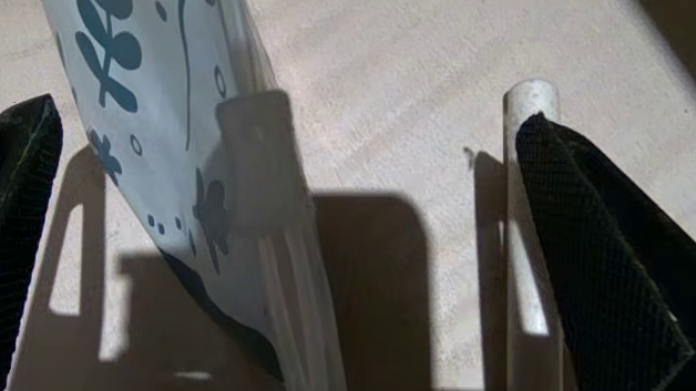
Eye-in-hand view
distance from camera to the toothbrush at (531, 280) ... 16.0 cm
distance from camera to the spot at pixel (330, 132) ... 16.1 cm
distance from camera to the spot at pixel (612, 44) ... 16.9 cm
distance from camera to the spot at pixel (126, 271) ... 15.2 cm
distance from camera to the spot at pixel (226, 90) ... 15.8 cm
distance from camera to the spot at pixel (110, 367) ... 14.8 cm
